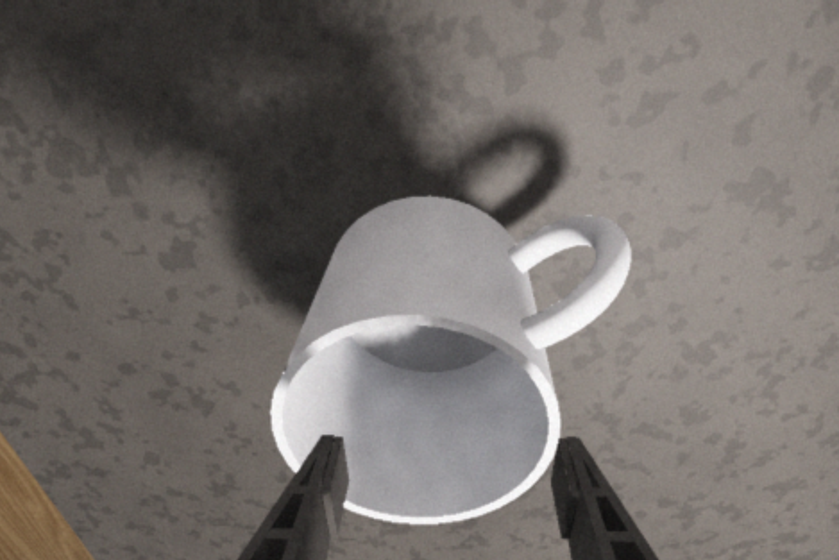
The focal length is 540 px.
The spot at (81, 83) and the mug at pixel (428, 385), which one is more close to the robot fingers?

the mug at pixel (428, 385)

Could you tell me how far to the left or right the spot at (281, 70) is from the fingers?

left by 5.7 cm

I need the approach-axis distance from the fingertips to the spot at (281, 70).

10.7 cm

